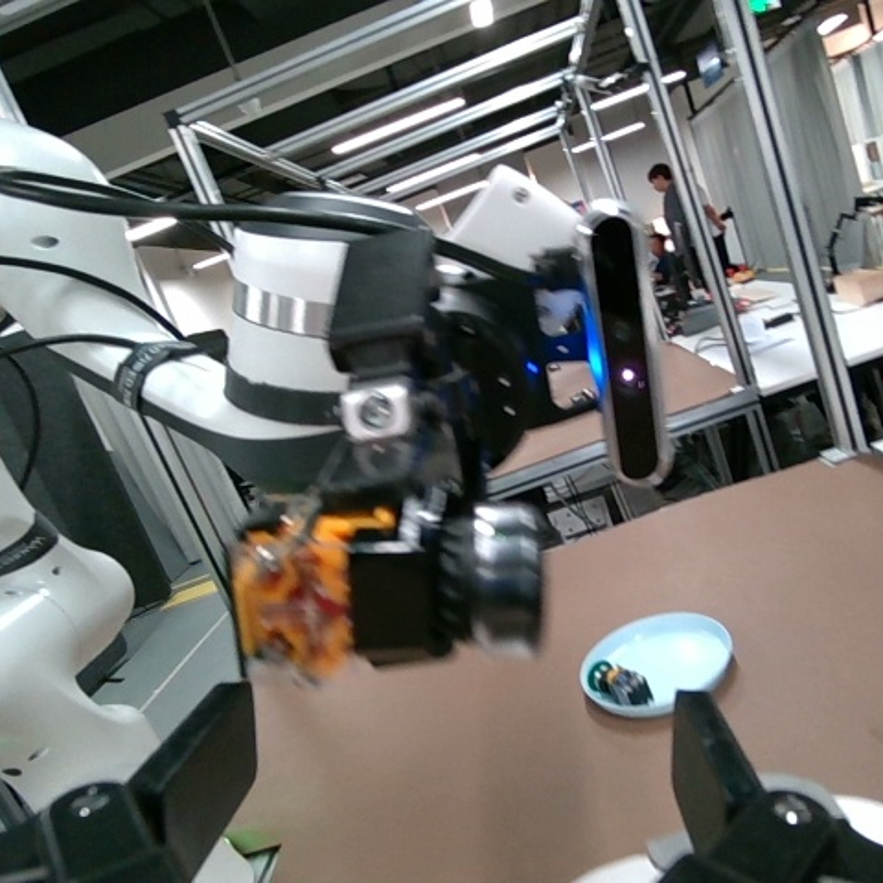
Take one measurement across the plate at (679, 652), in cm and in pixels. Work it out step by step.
Actual size ≈ 18.7 cm
Edge pixels: (589, 698), (725, 630)
Size in the image = √((725 - 589)² + (698 - 630)²) = 152 px
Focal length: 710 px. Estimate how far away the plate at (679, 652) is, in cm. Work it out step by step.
Depth = focal length · actual size / size in the image = 710 · 18.7 / 152 = 87.3 cm
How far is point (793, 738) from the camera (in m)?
0.682
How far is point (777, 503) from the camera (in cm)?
119.7
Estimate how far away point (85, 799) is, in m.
0.106
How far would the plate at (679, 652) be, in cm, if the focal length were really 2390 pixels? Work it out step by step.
Depth = focal length · actual size / size in the image = 2390 · 18.7 / 152 = 294.0 cm
